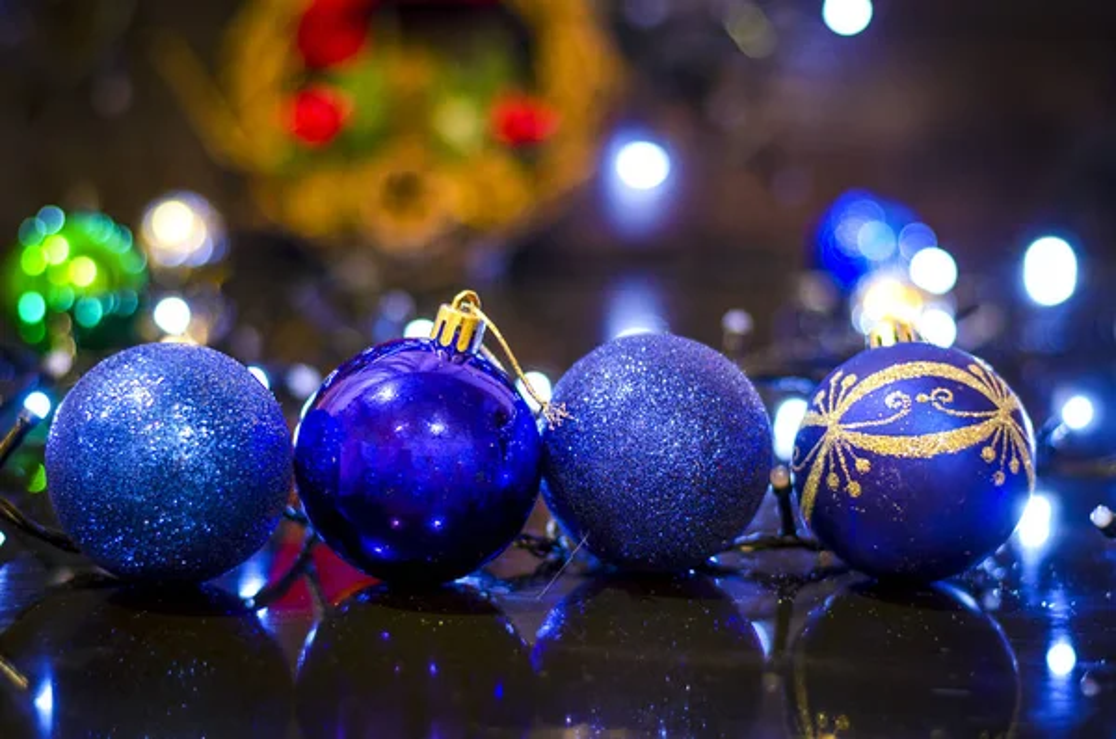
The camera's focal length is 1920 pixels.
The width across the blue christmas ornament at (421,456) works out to 0.059 meters.
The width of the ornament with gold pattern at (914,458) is 0.060 meters.
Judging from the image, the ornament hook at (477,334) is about 0.042 meters long.
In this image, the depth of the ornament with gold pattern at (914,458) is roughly 0.474 meters.
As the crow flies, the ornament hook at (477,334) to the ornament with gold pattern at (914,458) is 0.113 meters.
